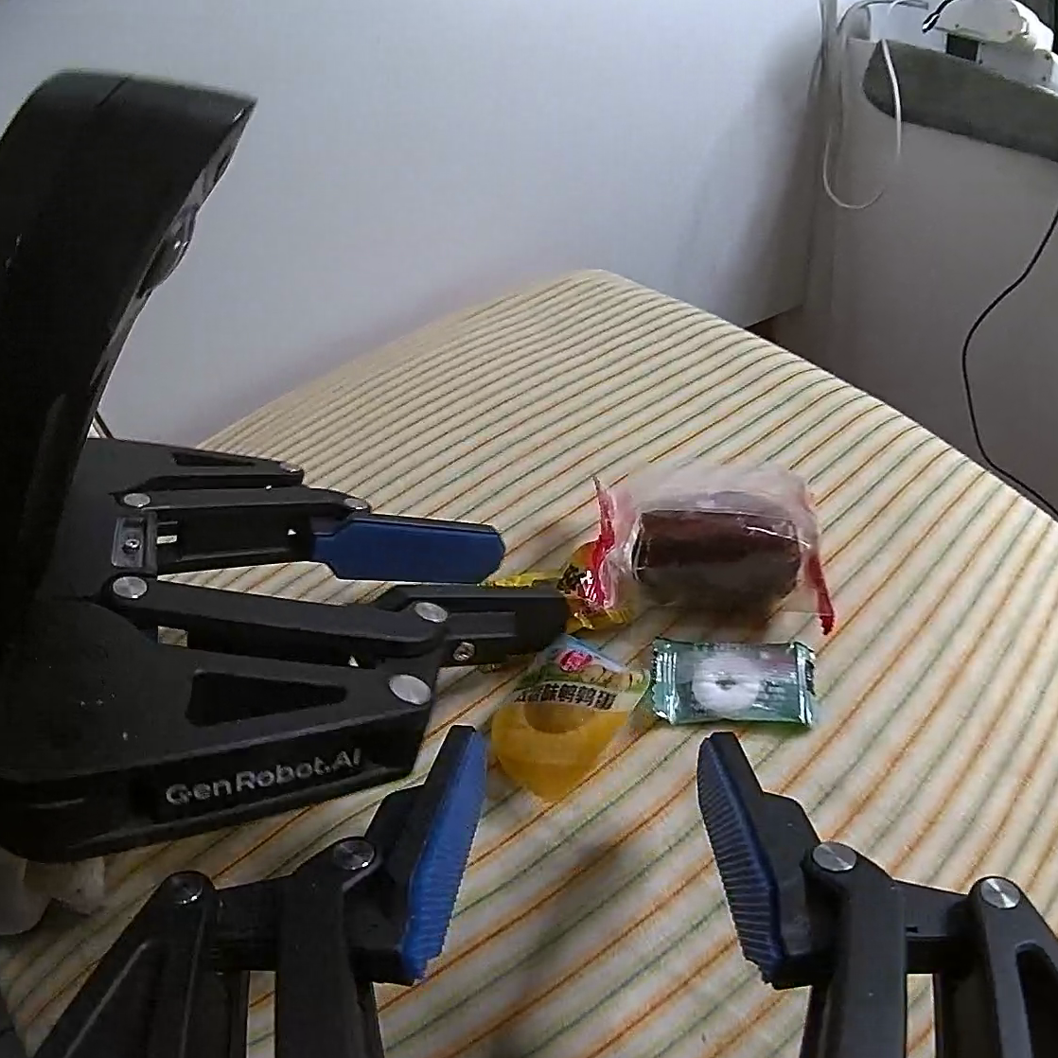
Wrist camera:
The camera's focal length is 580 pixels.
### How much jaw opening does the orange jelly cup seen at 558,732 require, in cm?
Approx. 4.0 cm.

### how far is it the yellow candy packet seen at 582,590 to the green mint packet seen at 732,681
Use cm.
Approx. 4.8 cm.

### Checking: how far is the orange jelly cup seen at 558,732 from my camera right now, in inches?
Approx. 5.5 in.

